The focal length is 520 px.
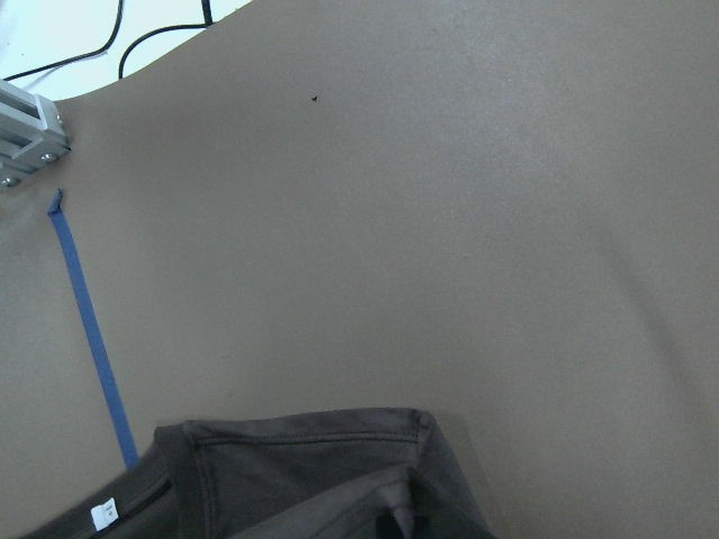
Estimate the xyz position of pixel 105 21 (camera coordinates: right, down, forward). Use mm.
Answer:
(-241, -232, 487)

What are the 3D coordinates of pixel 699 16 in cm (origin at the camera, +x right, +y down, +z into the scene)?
(16.8, -12.5, 25.6)

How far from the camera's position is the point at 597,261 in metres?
0.255

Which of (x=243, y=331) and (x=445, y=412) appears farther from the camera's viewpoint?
(x=243, y=331)

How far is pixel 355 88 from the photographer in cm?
29.9

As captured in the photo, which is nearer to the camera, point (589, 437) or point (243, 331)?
point (589, 437)

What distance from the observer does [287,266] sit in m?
0.296

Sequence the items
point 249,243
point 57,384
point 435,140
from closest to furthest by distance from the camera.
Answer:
point 435,140
point 249,243
point 57,384

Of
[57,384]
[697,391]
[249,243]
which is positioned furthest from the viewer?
[57,384]

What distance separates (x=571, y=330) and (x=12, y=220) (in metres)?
0.356

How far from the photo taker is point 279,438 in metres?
0.284

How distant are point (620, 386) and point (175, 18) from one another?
1.458 ft

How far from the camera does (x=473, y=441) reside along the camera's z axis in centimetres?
25.8

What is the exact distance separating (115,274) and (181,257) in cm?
4.7

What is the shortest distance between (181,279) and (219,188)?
0.195ft

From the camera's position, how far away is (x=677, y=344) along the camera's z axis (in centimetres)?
24.1

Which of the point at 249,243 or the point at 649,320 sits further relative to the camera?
the point at 249,243

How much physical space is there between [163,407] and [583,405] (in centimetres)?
23.0

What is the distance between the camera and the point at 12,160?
33.0 cm

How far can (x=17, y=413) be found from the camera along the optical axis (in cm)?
33.1

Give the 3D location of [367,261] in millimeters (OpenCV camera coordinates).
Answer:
(4, -4, 284)

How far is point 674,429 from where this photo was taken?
237mm

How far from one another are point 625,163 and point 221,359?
0.239 m
